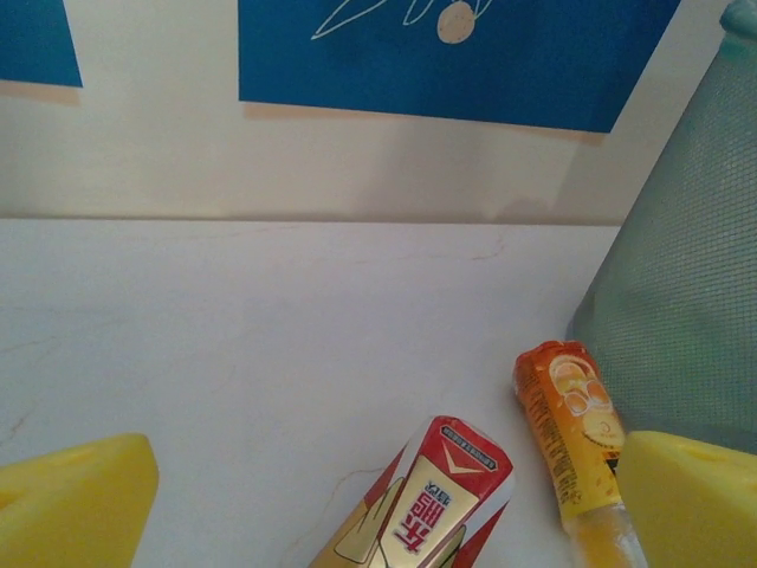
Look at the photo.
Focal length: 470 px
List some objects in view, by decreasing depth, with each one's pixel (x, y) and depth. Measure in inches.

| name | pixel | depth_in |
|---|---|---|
| blue paper drawing | [565, 64] | 18.5 |
| blue paper drawing | [36, 40] | 13.9 |
| green mesh basket | [668, 318] | 12.8 |
| orange juice bottle | [575, 424] | 12.1 |

